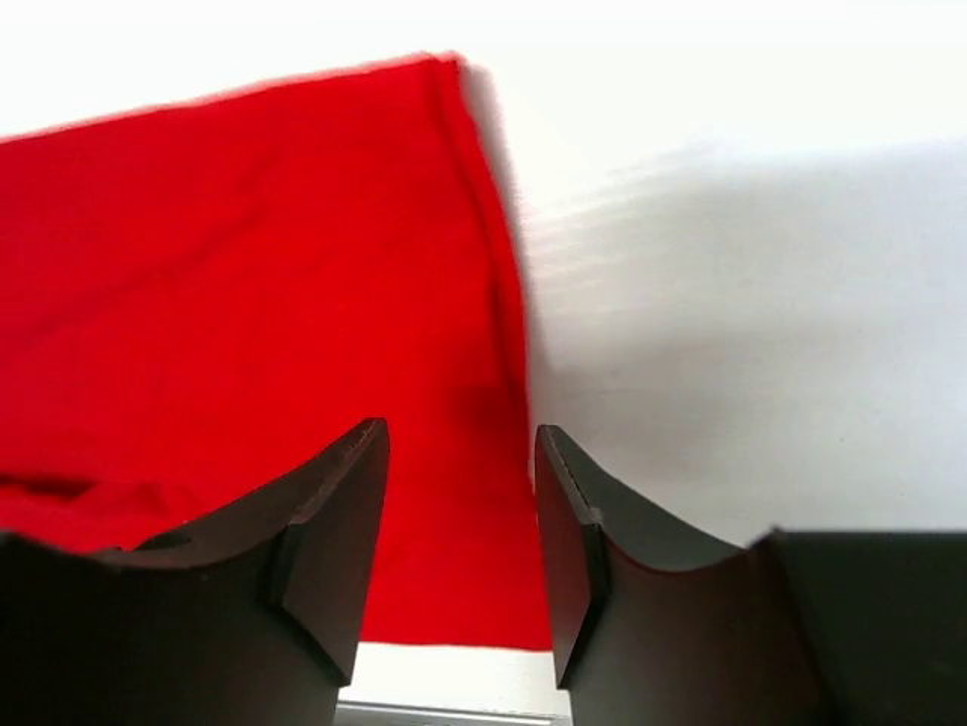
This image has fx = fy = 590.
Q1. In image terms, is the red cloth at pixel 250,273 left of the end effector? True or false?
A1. True.

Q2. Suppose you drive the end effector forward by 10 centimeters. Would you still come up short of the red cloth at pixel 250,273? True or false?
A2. False.

